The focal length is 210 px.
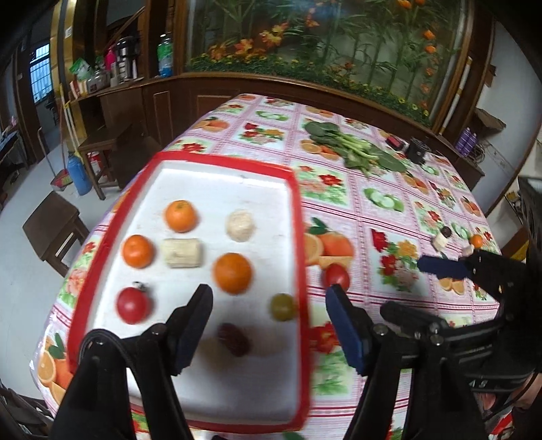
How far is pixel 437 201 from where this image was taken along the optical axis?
1.210 ft

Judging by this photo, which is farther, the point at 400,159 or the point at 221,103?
the point at 221,103

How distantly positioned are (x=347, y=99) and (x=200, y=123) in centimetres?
102.3

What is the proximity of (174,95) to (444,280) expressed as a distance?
1550 mm

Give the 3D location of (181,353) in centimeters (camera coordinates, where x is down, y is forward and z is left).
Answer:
(4.8, 6.8, 3.5)

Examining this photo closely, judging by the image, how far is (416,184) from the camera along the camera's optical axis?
386 millimetres

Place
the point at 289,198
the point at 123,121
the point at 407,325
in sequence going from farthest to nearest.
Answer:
the point at 123,121 → the point at 289,198 → the point at 407,325

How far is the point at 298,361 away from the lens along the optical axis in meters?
0.144

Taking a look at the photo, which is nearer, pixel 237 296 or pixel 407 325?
pixel 407 325

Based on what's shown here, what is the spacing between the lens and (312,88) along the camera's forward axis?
97.1cm

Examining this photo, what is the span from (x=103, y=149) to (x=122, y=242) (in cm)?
121.8

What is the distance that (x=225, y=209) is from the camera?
0.249m

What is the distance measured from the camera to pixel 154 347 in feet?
0.201

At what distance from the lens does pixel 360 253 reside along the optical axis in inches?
9.53

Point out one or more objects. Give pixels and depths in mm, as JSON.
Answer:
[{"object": "red tomato", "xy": [133, 305], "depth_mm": 136}, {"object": "red-rimmed white tray", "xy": [298, 237], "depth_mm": 217}, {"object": "dark red date", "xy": [234, 338], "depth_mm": 146}, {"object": "green fruit", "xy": [282, 306], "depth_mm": 169}]

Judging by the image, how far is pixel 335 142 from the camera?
1.297 feet

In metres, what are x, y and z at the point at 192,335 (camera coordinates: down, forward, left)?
(0.046, 0.081, 0.034)

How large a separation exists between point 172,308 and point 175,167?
0.204 m
